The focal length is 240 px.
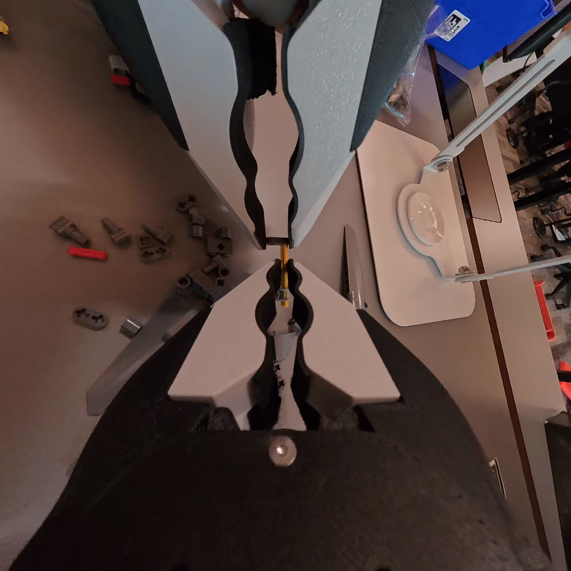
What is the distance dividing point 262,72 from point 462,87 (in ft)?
1.642

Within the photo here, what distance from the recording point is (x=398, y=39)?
0.067m

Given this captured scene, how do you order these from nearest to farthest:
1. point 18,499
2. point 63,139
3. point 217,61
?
point 217,61 → point 18,499 → point 63,139

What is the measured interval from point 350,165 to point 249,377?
0.239 meters

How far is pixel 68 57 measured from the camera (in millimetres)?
141

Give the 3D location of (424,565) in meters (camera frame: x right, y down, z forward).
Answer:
(0.021, 0.043, 0.037)

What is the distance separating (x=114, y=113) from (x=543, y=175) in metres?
4.097

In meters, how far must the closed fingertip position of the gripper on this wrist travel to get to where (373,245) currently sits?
0.118

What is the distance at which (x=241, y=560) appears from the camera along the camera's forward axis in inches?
1.45

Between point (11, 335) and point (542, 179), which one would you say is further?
point (542, 179)

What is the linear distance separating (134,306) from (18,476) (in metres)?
0.084

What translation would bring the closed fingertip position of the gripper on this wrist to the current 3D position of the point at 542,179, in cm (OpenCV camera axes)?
(285.6, -116.1, 251.2)

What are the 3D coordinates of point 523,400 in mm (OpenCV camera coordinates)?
(316, 153, 318)

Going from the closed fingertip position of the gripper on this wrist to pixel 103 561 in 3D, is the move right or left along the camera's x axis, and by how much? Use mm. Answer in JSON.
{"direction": "left", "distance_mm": 28}

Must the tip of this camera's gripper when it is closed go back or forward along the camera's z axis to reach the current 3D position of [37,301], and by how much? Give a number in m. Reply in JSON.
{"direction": "back", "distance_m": 0.035}

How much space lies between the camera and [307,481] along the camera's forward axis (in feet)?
0.149

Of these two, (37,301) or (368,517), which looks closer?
(368,517)

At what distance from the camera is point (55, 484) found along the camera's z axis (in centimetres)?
10.9

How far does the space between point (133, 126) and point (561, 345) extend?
3696mm

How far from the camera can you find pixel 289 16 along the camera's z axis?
8.7 centimetres

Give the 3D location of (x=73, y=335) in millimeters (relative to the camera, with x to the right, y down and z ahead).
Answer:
(-107, 25, 121)

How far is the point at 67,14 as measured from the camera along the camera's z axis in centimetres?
14.5

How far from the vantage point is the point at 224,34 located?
0.227 feet

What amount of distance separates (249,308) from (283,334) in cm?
7.6

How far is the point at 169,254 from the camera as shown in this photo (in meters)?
0.149

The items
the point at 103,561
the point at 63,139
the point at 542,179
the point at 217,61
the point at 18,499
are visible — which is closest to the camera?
the point at 103,561

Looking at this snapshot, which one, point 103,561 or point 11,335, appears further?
point 11,335
